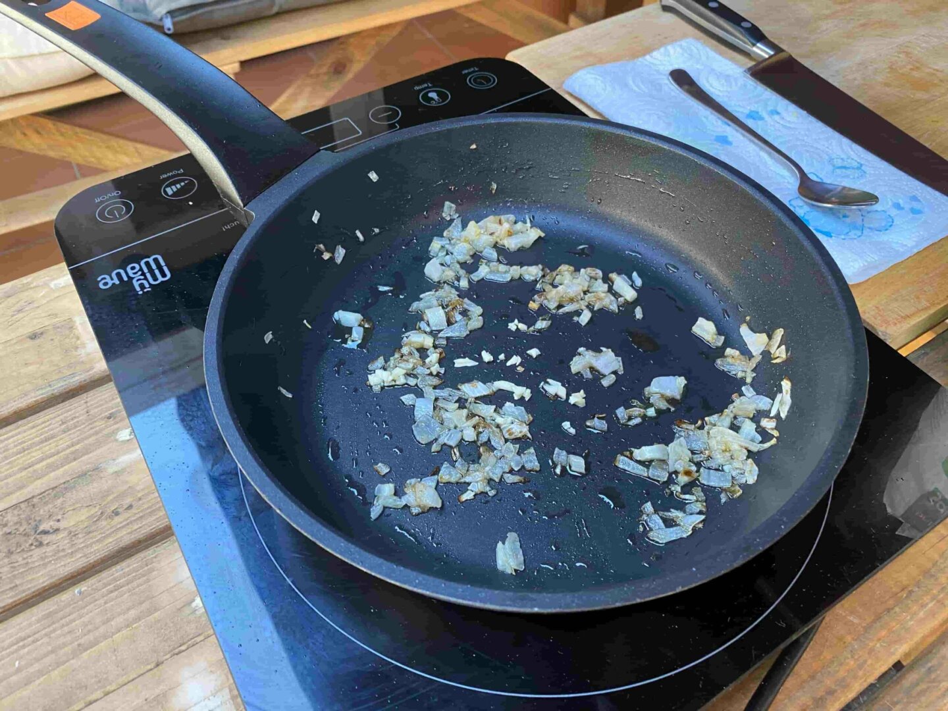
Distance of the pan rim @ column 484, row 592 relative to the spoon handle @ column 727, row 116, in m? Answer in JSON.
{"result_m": 0.326}
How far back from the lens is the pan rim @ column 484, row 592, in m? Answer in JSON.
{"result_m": 0.317}
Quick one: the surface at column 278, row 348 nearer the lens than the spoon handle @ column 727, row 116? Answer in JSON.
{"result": true}
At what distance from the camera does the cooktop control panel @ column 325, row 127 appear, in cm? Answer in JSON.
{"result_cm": 52.4}
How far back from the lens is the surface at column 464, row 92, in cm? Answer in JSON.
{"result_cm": 55.1}
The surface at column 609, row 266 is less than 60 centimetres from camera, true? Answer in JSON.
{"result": true}
